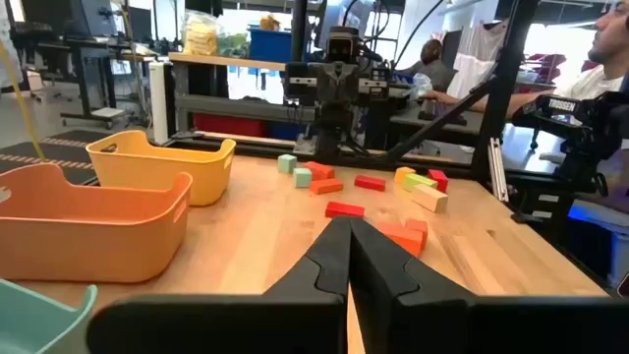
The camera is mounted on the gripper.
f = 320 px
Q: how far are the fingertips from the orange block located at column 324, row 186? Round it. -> The separation between the fingertips and the orange block located at column 324, row 186 measures 43 cm.
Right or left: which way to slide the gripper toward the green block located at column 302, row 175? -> Relative to the gripper, the green block located at column 302, row 175 is on the left.
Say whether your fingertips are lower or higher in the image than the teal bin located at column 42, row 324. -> The fingertips are higher in the image.
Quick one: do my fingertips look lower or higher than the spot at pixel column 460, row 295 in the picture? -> The fingertips are higher in the picture.
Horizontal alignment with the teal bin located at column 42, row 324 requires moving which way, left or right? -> Measured against the claw, the teal bin located at column 42, row 324 lies left.
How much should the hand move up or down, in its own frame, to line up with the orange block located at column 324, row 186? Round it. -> In gripper coordinates, the vertical correction needed to align with the orange block located at column 324, row 186 is 14 cm down.
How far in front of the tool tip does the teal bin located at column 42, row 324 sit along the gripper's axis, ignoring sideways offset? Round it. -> The fingertips would come level with the teal bin located at column 42, row 324 after a forward move of 8 cm.
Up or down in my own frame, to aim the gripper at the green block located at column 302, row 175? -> In the gripper's frame, pointing straight at the green block located at column 302, row 175 requires the gripper to move down.
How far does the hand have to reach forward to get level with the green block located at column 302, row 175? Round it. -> The axial distance from the jaws to the green block located at column 302, row 175 is 43 cm.
